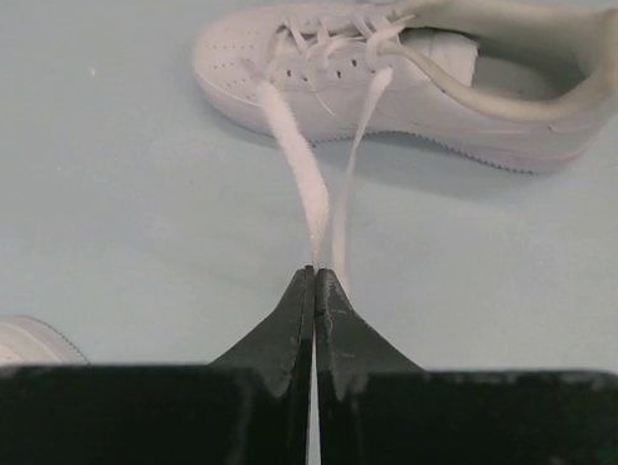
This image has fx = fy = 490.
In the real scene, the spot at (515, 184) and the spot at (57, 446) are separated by 0.337 m, point to point.
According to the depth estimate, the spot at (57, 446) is 0.032 m from the camera.
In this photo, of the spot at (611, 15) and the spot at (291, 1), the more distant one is the spot at (291, 1).
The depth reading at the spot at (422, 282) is 0.339 m.
